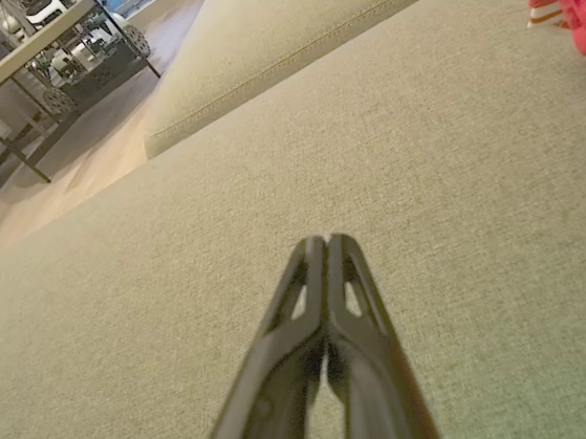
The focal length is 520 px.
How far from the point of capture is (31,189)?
2381mm

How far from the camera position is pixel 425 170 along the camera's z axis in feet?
0.810

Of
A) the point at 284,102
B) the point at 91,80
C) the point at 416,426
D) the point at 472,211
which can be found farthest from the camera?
the point at 91,80

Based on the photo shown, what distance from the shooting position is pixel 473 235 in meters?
0.207

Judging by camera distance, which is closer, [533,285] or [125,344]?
[533,285]

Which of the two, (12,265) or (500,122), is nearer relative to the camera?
(500,122)

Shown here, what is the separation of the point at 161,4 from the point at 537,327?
13.883ft

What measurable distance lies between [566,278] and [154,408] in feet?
0.621

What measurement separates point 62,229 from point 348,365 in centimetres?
49.5

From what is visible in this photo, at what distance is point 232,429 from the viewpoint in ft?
0.216

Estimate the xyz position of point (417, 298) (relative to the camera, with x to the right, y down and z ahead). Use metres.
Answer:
(0.050, 0.031, 0.204)

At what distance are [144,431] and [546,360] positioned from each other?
179 mm

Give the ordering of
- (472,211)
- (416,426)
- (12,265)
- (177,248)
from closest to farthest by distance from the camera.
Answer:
(416,426)
(472,211)
(177,248)
(12,265)

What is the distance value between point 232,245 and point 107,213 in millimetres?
208

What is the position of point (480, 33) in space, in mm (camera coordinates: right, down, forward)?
(115, -115, 308)

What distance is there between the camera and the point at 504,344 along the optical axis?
174 mm

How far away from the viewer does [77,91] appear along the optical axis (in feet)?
9.872

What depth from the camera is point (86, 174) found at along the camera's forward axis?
2070 millimetres

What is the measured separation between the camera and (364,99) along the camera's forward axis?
1.075ft

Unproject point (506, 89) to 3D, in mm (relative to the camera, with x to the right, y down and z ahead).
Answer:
(108, -65, 253)

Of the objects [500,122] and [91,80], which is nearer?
[500,122]

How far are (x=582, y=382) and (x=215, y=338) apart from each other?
0.161m

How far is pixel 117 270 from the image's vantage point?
0.361m
